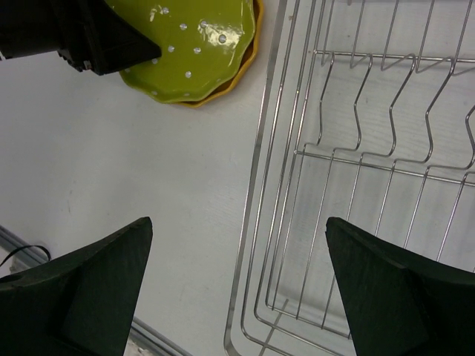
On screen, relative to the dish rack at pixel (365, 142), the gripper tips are lower.
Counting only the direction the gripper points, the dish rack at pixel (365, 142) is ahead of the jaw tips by 158 millimetres.
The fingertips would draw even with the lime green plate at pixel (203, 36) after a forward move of 277 millimetres.
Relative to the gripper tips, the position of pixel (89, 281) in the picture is lower.
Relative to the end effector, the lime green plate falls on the left.
